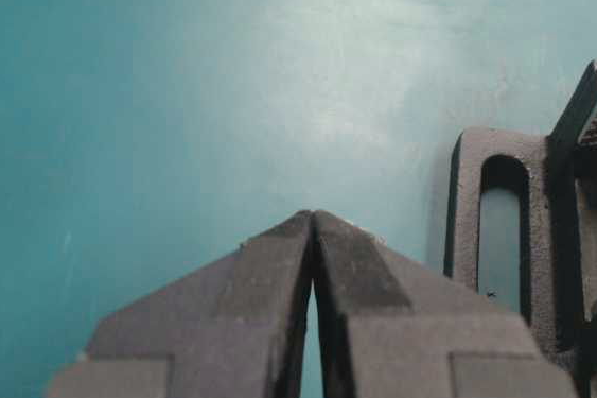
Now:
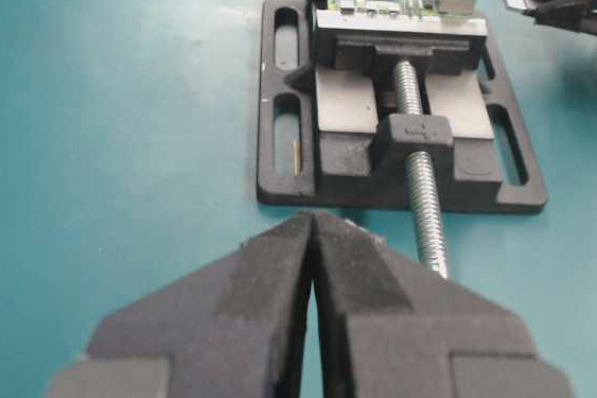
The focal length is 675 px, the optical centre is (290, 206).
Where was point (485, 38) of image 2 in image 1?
out of view
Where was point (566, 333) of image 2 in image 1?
out of view
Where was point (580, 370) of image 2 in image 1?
out of view
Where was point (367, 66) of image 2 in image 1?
out of view
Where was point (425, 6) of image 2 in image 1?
out of view
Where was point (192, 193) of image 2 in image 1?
out of view
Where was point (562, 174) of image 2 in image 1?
out of view
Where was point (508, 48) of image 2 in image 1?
out of view
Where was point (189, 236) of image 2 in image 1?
out of view
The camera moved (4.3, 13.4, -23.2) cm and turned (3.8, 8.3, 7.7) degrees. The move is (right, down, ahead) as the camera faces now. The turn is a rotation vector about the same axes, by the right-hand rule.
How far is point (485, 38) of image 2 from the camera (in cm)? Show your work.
In image 1: out of view, so can't triangulate
Depth ≈ 39.9 cm
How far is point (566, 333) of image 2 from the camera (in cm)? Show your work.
In image 1: out of view, so can't triangulate
Depth ≈ 33.4 cm
